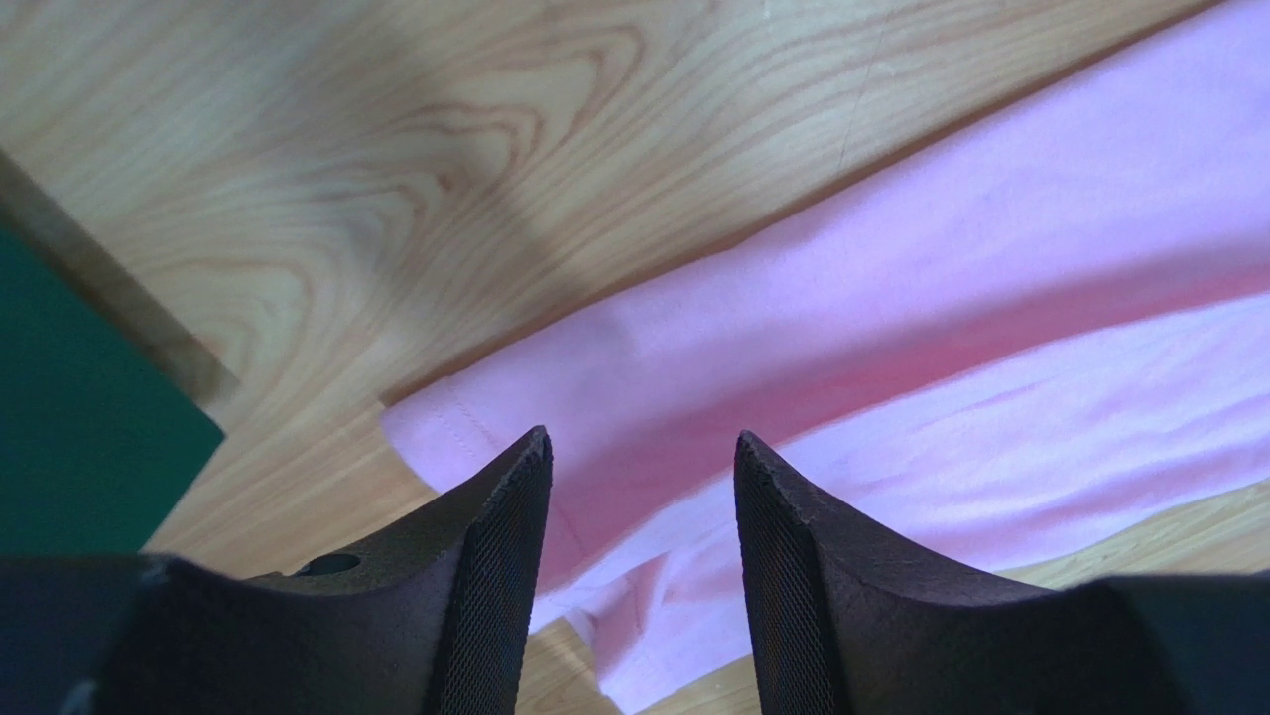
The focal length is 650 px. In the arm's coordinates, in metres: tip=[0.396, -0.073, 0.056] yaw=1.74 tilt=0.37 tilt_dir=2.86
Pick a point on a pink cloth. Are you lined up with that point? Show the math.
Pink cloth: at (980, 334)
Where the gripper would land: (616, 347)
Offset right in the image ≈ 0.118 m
Offset up in the image ≈ -0.004 m
Image right, in the arm's axes = (cos(yaw), sin(yaw)) = (cos(1.74), sin(1.74)) = (-0.168, 0.986)
Image up, in the arm's axes = (-sin(yaw), cos(yaw)) = (-0.986, -0.168)
Move = offset right × image right + offset up × image up = 0.118 × (-0.168, 0.986) + (-0.004) × (-0.986, -0.168) = (-0.016, 0.117) m
Target = tip + move = (0.396, -0.073) + (-0.016, 0.117) = (0.380, 0.044) m
Length of the move = √((-0.016)² + 0.117²) = 0.118 m
Lined up (within 0.02 m)? 0.118 ≥ 0.02, so no
